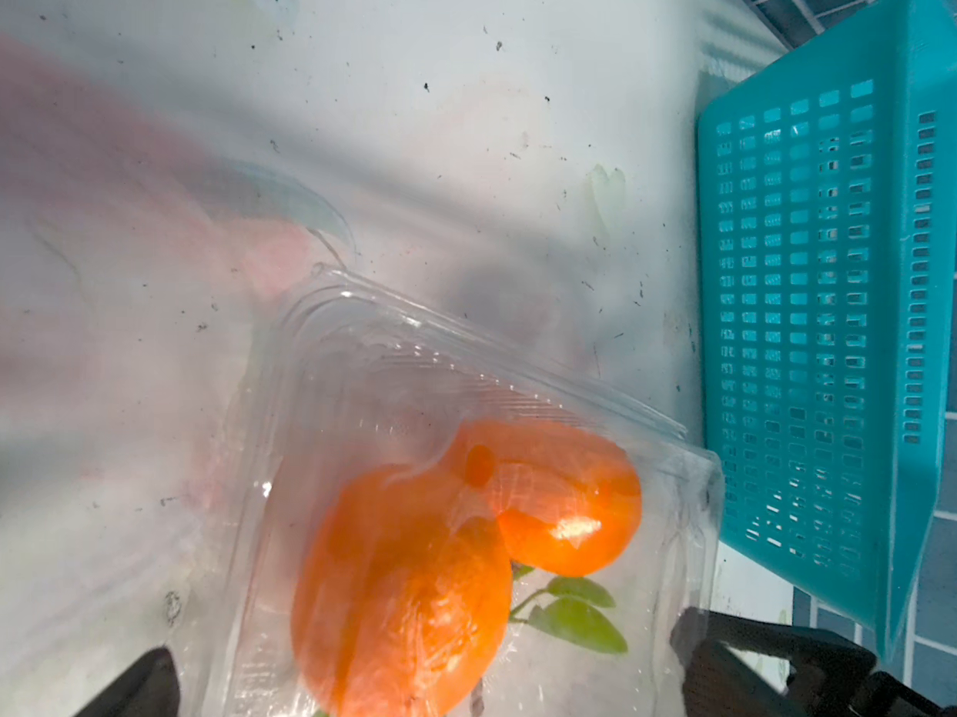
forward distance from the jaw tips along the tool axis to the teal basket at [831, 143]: 22.6 centimetres.
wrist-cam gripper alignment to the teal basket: 20.9 centimetres right, then 6.0 centimetres up.
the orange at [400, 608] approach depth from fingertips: 2.6 centimetres.
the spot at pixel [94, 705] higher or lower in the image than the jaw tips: Lower.
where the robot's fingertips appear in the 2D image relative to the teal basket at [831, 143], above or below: Below.
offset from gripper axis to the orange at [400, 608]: 0.8 centimetres left, then 2.2 centimetres down.
